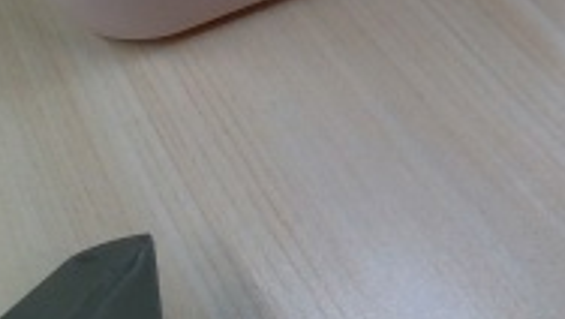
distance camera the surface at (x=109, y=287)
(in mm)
About 77 millimeters from the camera.

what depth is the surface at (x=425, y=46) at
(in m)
0.133 meters from the camera.

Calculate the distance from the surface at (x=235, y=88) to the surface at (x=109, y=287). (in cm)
Best guess: 6.5 centimeters.

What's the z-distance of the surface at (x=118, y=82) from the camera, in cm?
Approximately 13.8 centimeters.

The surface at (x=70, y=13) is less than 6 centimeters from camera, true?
no

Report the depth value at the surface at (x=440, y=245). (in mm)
I'd say 108 millimeters.

